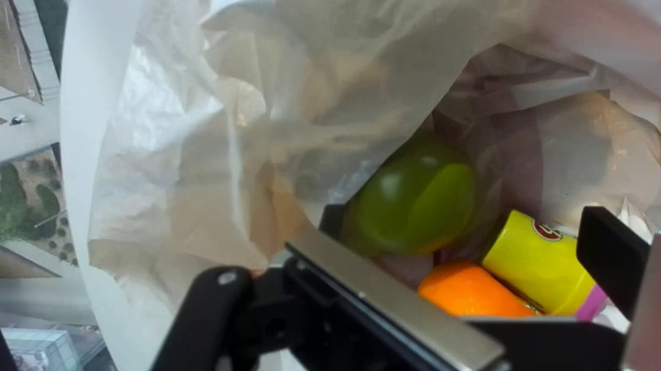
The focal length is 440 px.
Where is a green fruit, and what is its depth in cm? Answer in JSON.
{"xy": [415, 205], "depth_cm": 20.1}
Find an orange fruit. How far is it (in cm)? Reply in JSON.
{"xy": [468, 291], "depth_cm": 22.5}
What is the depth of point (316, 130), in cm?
17.7
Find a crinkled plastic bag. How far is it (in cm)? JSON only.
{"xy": [368, 63], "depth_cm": 16.3}
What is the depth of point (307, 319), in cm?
11.2
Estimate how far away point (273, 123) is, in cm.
17.6
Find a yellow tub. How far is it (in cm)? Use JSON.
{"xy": [528, 261], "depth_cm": 22.7}
